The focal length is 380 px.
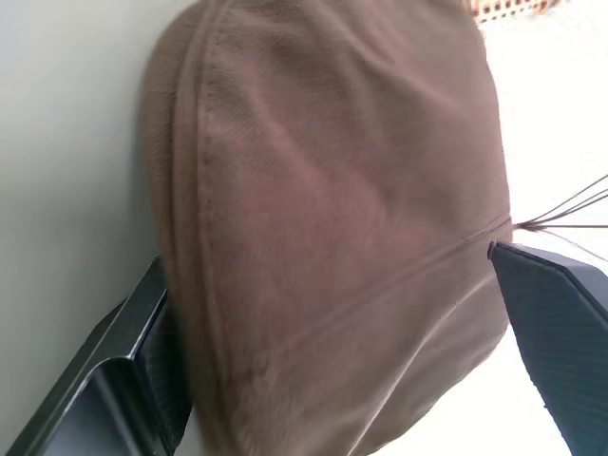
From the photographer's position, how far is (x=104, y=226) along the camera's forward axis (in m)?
0.08

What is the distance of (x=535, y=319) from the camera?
0.275ft

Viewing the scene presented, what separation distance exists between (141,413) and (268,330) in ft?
0.08

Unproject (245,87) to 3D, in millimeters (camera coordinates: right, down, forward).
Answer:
(-11, -29, 78)

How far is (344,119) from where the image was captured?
0.10 meters

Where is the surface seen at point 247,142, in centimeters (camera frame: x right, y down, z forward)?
(-1.0, -1.7, 7.4)

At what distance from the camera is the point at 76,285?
79 mm

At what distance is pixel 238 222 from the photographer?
70 millimetres

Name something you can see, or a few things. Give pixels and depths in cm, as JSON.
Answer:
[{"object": "cap", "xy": [332, 190], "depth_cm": 9.3}]

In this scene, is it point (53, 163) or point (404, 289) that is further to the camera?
point (404, 289)

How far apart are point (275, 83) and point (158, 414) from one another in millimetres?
71

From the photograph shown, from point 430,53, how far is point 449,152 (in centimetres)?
4.0

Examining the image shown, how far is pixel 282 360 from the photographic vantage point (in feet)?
0.24

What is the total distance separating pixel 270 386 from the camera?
0.07 metres

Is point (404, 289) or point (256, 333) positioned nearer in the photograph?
point (256, 333)

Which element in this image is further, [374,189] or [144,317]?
[374,189]

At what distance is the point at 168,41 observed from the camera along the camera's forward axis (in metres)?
0.08
